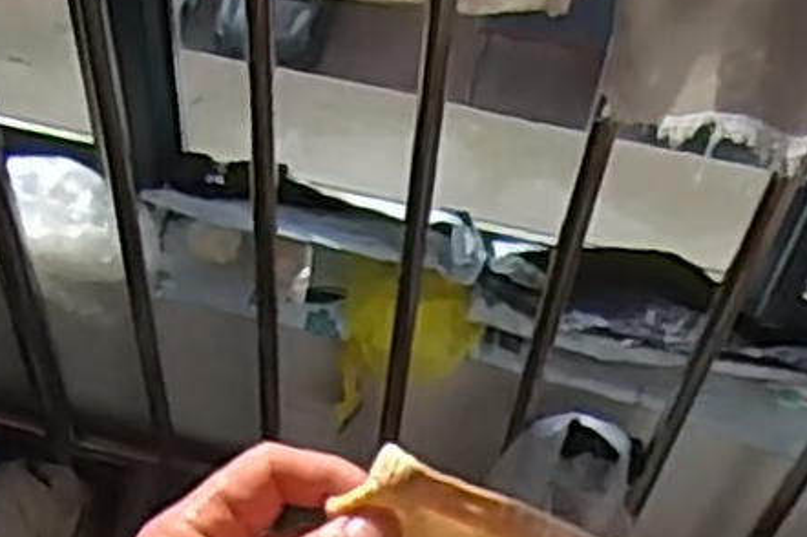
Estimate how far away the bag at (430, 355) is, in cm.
126.4
